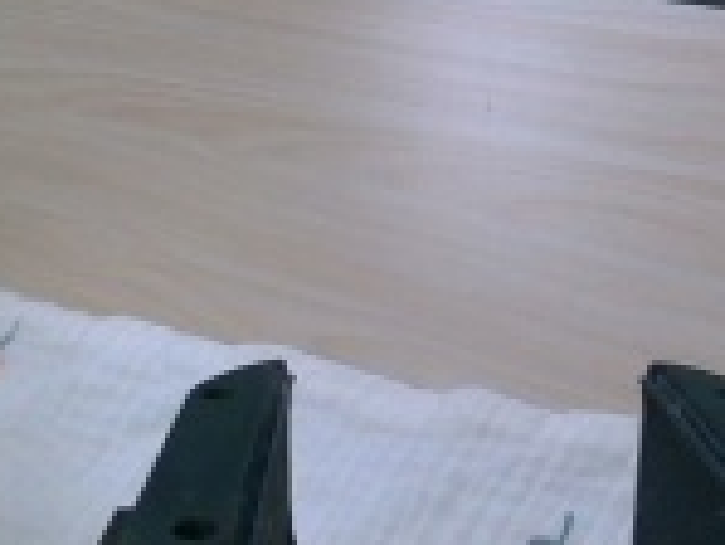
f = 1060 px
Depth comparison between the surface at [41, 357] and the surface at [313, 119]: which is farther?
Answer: Depth comparison of the surface at [41, 357] and the surface at [313, 119]: the farther is the surface at [313, 119].
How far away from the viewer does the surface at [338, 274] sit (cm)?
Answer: The camera depth at the surface at [338, 274] is 32.3 cm.
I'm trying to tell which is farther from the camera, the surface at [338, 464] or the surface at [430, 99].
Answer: Seen from the camera, of the surface at [338, 464] and the surface at [430, 99] the further one is the surface at [430, 99].
